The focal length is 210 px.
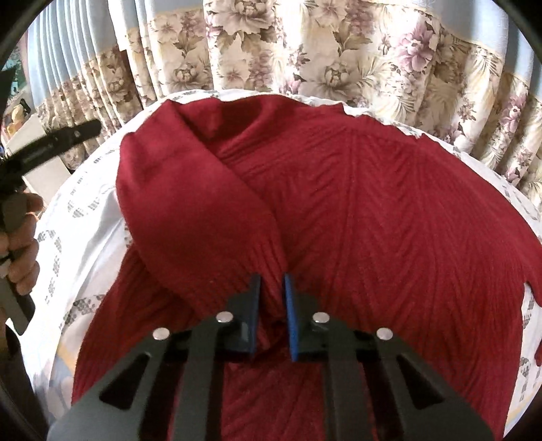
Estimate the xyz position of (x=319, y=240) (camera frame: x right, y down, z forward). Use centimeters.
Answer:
(3.4, 1.3, 14.6)

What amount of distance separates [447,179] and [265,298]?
236 millimetres

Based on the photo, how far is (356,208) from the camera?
0.160 metres

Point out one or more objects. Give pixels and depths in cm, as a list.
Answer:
- dark red knitted sweater (390, 221): 15.1 cm

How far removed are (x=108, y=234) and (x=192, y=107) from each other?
179 millimetres

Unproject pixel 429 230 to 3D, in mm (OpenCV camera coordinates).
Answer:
(134, 7, 141)

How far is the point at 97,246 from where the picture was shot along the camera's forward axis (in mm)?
162

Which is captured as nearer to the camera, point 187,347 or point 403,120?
point 187,347

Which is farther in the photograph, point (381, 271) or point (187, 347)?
point (381, 271)

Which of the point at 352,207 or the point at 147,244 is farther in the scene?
the point at 352,207

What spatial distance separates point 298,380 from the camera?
0.094 metres

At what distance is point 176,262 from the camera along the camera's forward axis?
0.129m

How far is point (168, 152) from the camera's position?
0.194 m

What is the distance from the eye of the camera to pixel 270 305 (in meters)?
0.111

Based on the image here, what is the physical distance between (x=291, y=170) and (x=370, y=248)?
96mm

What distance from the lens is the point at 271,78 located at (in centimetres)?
50.2

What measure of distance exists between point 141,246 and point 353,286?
0.152 metres

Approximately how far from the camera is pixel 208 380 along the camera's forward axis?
46 millimetres
